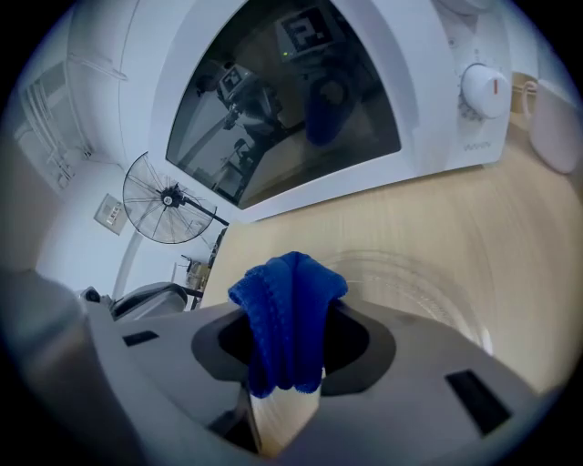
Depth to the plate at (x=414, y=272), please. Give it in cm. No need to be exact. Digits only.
10
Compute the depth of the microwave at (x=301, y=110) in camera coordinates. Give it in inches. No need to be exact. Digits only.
4
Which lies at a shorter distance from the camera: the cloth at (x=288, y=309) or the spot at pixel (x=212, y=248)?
cloth at (x=288, y=309)
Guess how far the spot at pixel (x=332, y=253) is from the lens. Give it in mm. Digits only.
161
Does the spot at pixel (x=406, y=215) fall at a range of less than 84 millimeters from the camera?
Nope
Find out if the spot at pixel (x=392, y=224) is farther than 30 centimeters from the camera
Nope
